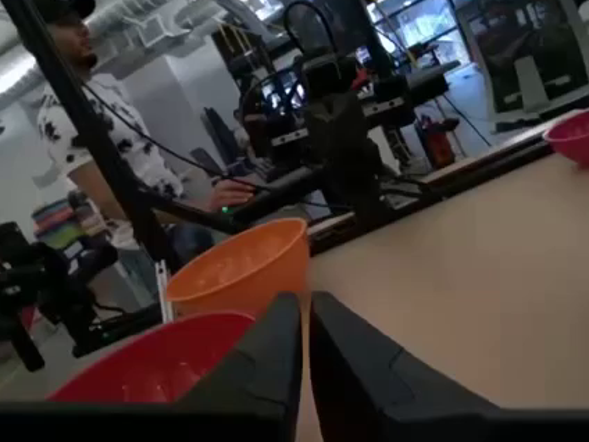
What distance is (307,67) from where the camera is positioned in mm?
587

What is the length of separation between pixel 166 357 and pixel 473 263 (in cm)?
33.7

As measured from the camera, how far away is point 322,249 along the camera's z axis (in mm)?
764

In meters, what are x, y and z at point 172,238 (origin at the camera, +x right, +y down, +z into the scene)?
(-0.214, 0.030, 0.780)

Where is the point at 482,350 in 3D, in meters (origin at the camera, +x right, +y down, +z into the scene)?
(0.149, 0.104, 0.371)

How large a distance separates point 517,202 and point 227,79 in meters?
3.99

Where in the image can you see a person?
[86,75]

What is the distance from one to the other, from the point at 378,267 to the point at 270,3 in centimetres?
372.0

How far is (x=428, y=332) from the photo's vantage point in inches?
16.82

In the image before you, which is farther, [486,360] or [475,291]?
[475,291]

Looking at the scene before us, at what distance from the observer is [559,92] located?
2.15 m

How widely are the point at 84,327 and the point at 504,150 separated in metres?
0.82

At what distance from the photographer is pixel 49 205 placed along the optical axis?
6.524ft

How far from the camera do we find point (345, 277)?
625mm

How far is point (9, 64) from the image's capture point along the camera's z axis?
3455 millimetres

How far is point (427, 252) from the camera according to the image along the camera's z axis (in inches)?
23.00

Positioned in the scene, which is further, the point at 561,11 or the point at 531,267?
the point at 561,11

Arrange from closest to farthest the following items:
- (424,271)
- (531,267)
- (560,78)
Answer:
(531,267)
(424,271)
(560,78)
